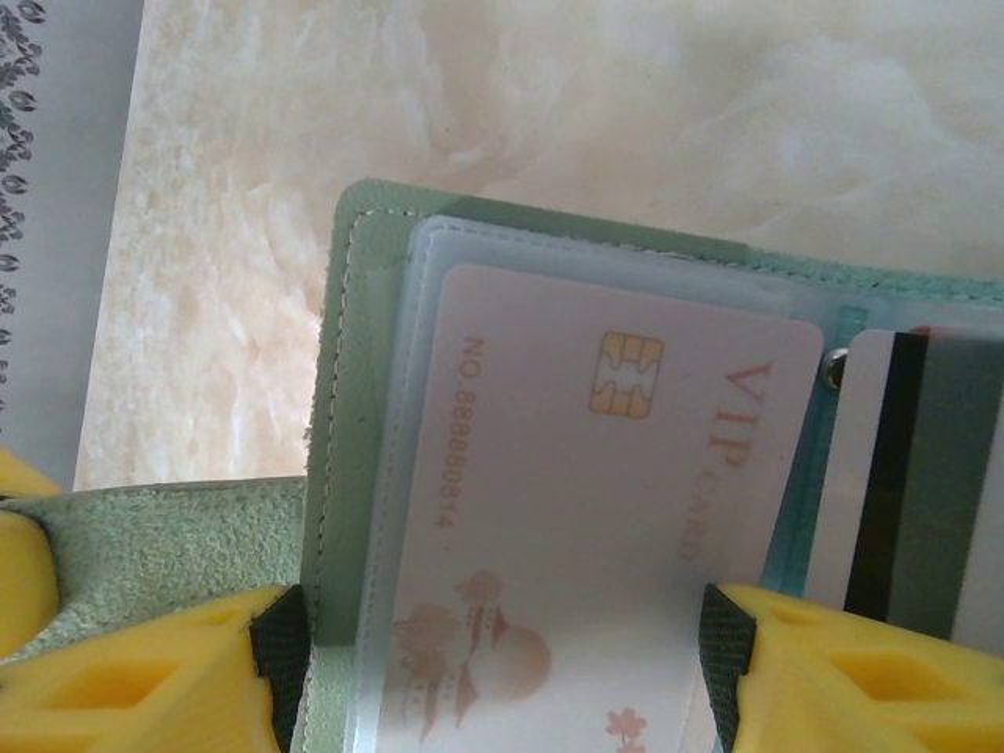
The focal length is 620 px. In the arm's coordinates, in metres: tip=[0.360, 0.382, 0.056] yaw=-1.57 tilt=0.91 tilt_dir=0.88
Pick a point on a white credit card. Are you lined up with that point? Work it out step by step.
White credit card: at (607, 435)
Spot straight below the gripper: (506, 616)
Gap right in the image ≈ 0.019 m
Gap up in the image ≈ 0.027 m
Image right, in the arm's axes = (cos(yaw), sin(yaw)) = (cos(-1.57), sin(-1.57)) = (0.001, -1.000)
Image up, in the arm's axes = (-sin(yaw), cos(yaw)) = (1.000, 0.001)
Move = gap right * image right + gap up * image up = 0.019 * (0.001, -1.000) + 0.027 * (1.000, 0.001) = (0.027, -0.019) m
Goal = tip + move = (0.360, 0.382) + (0.027, -0.019) = (0.387, 0.363) m
Distance to move = sqrt(0.027^2 + (-0.019)^2) = 0.033 m
Lined up (within 0.02 m)? 0.033 >= 0.02, so no
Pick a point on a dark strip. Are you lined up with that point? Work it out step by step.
Dark strip: at (963, 372)
Spot straight below the gripper: (506, 616)
Gap right in the image ≈ 0.055 m
Gap up in the image ≈ 0.034 m
Image right, in the arm's axes = (cos(yaw), sin(yaw)) = (cos(-1.57), sin(-1.57)) = (0.001, -1.000)
Image up, in the arm's axes = (-sin(yaw), cos(yaw)) = (1.000, 0.001)
Move = gap right * image right + gap up * image up = 0.055 * (0.001, -1.000) + 0.034 * (1.000, 0.001) = (0.034, -0.055) m
Goal = tip + move = (0.360, 0.382) + (0.034, -0.055) = (0.394, 0.327) m
Distance to move = sqrt(0.034^2 + (-0.055)^2) = 0.065 m
Lined up (within 0.02 m)? 0.065 >= 0.02, so no
